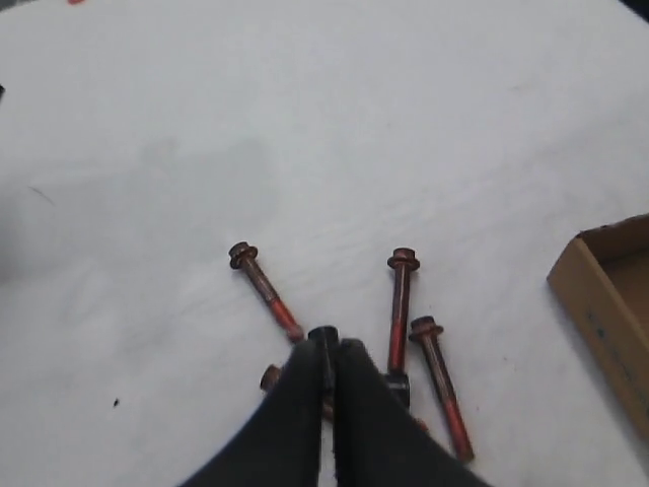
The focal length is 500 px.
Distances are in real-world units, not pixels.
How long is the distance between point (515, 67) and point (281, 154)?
187mm

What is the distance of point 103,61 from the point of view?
410mm

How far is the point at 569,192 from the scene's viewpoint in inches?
12.40

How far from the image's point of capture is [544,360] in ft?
0.871

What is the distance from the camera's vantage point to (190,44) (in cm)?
41.2

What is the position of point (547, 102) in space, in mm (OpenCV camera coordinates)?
(153, -83, 352)

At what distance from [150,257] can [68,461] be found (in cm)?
11.9

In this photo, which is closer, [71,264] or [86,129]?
[71,264]

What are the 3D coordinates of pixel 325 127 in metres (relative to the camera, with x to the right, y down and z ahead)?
(-0.004, -0.068, 0.359)

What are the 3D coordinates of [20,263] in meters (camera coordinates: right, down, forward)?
(-0.200, 0.027, 0.323)

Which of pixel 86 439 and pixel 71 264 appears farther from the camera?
pixel 71 264

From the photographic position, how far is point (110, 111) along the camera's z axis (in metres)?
0.382

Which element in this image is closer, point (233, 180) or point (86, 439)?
point (86, 439)

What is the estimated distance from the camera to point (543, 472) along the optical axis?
240 mm

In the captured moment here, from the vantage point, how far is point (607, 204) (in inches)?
12.14

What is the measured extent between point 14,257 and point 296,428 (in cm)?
31.8

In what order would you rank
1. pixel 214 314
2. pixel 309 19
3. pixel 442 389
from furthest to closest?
1. pixel 309 19
2. pixel 214 314
3. pixel 442 389

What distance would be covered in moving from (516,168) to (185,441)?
0.843 feet

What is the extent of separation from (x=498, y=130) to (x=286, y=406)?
0.994 ft

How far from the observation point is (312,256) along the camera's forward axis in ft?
1.009

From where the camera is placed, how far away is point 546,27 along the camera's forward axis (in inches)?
15.34

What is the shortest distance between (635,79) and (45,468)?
44.3 cm

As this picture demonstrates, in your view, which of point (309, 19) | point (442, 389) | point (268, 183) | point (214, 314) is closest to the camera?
point (442, 389)
